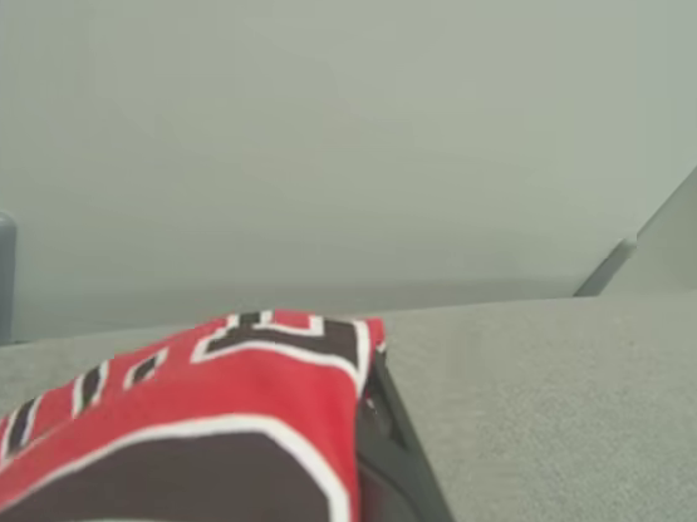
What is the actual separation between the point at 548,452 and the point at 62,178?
435 millimetres

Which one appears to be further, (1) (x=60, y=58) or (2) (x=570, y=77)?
(2) (x=570, y=77)

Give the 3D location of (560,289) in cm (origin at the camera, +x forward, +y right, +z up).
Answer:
(100.0, 33.8, -4.6)

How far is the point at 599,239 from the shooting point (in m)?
0.94

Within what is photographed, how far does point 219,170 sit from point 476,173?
30.2 cm

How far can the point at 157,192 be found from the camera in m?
0.57

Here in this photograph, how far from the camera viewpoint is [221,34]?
0.51 m

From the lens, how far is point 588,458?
347 millimetres

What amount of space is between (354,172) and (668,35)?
37.1 centimetres

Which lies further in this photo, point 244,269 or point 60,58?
point 244,269

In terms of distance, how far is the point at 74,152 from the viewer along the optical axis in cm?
51.3

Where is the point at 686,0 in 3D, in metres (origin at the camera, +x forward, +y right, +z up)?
(0.684, 0.347, 0.265)

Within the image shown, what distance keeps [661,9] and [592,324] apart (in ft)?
1.25

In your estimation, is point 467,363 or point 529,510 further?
point 467,363

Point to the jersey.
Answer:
(140, 510)

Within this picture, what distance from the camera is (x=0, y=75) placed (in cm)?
45.0

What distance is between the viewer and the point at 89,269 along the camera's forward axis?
592mm

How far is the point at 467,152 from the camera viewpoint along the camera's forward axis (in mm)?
700
